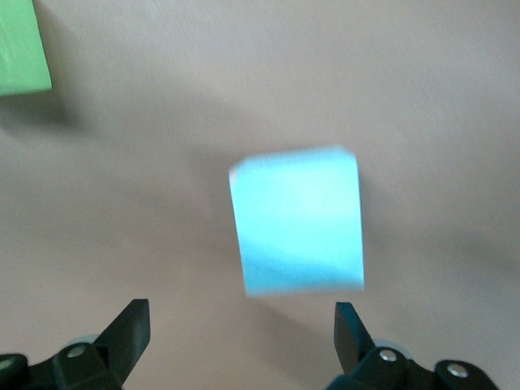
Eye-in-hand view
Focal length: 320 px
If the picture were mirrored vertically, on which side of the green block at pixel (24, 71) would the light blue block at pixel (296, 207) show up, right or left?
right
Does a band rising from the image's bottom edge touch the green block at pixel (24, 71) before it touches the light blue block at pixel (296, 207)?
no
Looking from the camera, should the label 'the light blue block at pixel (296, 207) is on the left of the green block at pixel (24, 71)' be rejected?
yes
Scrolling through this picture from its lower end, which of the light blue block at pixel (296, 207) or the green block at pixel (24, 71) do you come across first?
the light blue block
